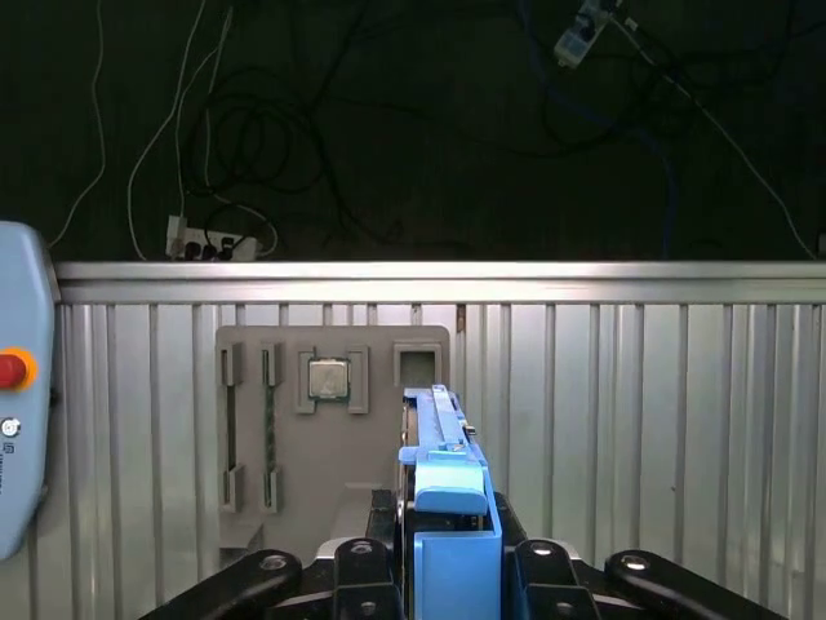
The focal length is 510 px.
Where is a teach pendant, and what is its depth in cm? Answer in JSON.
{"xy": [20, 402], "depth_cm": 43.0}
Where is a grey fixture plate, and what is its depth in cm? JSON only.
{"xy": [260, 441], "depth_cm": 45.3}
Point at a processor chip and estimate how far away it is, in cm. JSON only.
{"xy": [329, 377], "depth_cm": 44.1}
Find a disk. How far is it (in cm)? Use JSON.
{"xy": [442, 455], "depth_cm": 13.7}
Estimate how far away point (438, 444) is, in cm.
15.2
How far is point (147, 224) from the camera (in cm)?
130.3
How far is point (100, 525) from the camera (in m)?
0.47
